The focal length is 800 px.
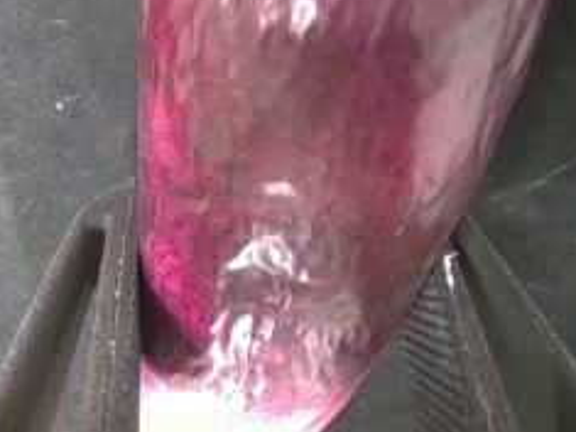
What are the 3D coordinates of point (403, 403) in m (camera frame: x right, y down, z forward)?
(0.021, 0.034, 0.147)

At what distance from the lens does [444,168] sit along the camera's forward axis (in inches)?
3.56

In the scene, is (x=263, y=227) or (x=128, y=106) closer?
(x=263, y=227)

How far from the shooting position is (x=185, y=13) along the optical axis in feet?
0.265

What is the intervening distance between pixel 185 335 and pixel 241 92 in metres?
0.038

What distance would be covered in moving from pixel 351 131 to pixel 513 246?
0.054 metres

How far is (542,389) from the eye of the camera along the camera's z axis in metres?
0.092

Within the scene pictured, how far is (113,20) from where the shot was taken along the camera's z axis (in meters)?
0.106

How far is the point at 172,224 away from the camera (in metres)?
0.097

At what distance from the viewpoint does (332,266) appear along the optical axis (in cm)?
9.5

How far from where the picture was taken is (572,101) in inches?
4.55

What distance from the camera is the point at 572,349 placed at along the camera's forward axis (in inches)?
5.50

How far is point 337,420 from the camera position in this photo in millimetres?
149

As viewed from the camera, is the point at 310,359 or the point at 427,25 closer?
the point at 427,25

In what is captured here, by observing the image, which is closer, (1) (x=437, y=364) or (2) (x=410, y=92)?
(2) (x=410, y=92)

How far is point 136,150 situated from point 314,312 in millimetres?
38

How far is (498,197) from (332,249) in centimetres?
4.0

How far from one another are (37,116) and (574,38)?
0.075 m

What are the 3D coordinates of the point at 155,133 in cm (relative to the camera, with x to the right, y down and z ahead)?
(-1.6, -1.0, 9.3)

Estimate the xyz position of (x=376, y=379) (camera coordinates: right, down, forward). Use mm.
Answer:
(15, 29, 144)
